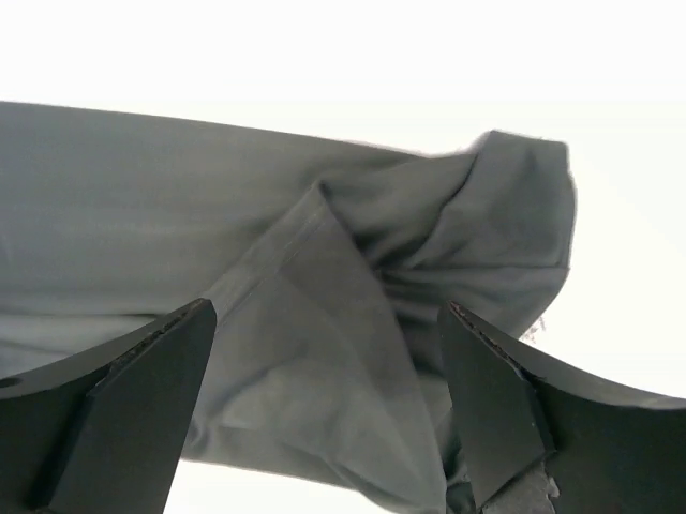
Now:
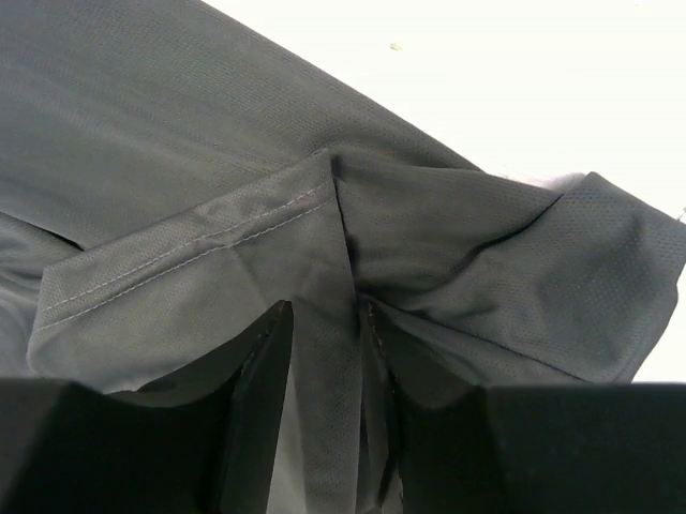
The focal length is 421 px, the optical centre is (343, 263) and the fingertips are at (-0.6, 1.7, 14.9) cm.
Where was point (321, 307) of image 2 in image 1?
[353, 289]
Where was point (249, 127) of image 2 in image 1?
[253, 188]
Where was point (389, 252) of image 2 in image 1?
[382, 234]
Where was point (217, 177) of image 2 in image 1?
[246, 230]
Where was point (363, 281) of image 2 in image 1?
[374, 260]
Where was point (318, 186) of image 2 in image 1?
[318, 209]
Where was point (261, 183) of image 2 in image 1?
[280, 222]
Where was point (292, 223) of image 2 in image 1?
[310, 241]
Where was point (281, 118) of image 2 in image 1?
[273, 173]
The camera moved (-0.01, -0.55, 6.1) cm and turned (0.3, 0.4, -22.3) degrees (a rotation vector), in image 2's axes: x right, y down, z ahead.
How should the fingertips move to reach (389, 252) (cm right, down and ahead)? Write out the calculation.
In image 1: (382, 234)
Lens distortion: small
Without the rotation = (382, 234) rotated by (-0.3, -0.4, 22.3) degrees = (387, 253)
Shift in x = 387 - 389 = -2 px, too small to triangulate
Estimated depth: about 13.7 cm
Right of the camera = (x - centre x) * depth / focal length = (389 - 343) * 13.7 / 421 = 1.5 cm
Down from the camera = (y - centre y) * depth / focal length = (252 - 263) * 13.7 / 421 = -0.4 cm
Offset = (right, down, depth) - fingertips = (1.5, -0.4, 13.7) - (-0.6, 1.7, 14.9) = (2.1, -2.1, -1.2) cm
Between the fingers? no
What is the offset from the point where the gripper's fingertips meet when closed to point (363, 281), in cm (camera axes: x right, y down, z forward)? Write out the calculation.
In image 1: (374, 260)
Lens distortion: small
Without the rotation = (374, 260) rotated by (-0.3, -0.4, 22.3) degrees = (370, 274)
Shift in x = 370 - 363 = 7 px, too small to triangulate
Estimated depth: about 14.3 cm
Right of the camera = (x - centre x) * depth / focal length = (363 - 343) * 14.3 / 421 = 0.7 cm
Down from the camera = (y - centre y) * depth / focal length = (281 - 263) * 14.3 / 421 = 0.6 cm
Offset = (right, down, depth) - fingertips = (0.7, 0.6, 14.3) - (-0.6, 1.7, 14.9) = (1.3, -1.1, -0.6) cm
Between the fingers? maybe
